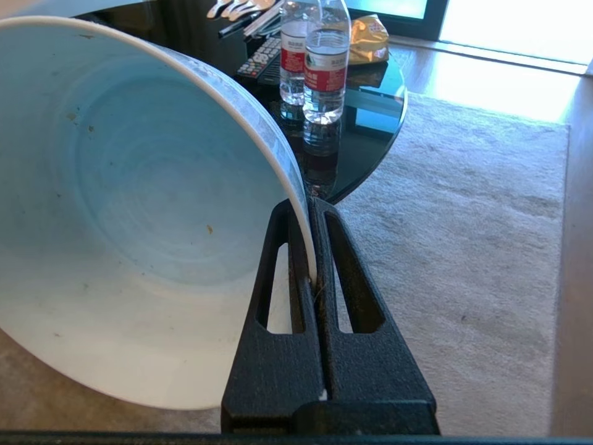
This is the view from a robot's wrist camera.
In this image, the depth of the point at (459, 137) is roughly 1.39 metres.
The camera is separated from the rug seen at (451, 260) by 1.02 metres.
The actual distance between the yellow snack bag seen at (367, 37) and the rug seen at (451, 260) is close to 0.57 metres.
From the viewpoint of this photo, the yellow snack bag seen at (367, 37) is 0.78 metres away.
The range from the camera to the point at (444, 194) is 1.19 metres.
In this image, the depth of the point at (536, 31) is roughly 1.81 metres.
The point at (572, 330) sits 0.90 metres from the camera.
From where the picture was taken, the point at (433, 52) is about 1.85 metres away.
